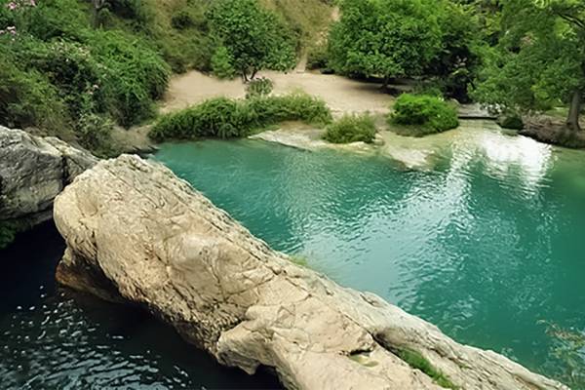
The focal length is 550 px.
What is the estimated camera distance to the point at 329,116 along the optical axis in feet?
85.6

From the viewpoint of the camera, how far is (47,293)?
11016 mm

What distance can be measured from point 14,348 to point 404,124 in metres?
21.0

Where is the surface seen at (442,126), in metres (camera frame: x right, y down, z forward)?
(7.21, -3.31, 26.69)

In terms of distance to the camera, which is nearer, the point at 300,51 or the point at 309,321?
the point at 309,321

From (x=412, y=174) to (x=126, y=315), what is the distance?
42.9 feet

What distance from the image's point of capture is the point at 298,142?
2383 centimetres

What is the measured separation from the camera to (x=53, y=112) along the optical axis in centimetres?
1694

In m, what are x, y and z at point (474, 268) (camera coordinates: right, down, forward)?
(4.50, 1.82, 13.70)

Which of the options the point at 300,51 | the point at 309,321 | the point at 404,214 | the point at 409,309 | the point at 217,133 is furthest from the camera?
the point at 300,51

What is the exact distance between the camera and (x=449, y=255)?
560 inches

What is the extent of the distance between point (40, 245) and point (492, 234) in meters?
12.0

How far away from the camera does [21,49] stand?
18906 millimetres

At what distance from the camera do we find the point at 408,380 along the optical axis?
7.24m

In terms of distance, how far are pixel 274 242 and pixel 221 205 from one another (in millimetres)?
2981

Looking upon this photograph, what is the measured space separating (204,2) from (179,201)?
32.4 metres

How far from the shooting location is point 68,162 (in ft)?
45.3

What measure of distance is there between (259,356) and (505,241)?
962cm

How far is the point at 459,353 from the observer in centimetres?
866

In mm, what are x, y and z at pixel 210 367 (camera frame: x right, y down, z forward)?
(-1342, 2803, 9023)

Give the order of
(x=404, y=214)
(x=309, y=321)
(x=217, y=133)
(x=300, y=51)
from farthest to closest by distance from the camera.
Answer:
(x=300, y=51) > (x=217, y=133) > (x=404, y=214) > (x=309, y=321)

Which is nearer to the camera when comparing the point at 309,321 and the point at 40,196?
the point at 309,321

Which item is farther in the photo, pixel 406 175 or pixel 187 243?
pixel 406 175
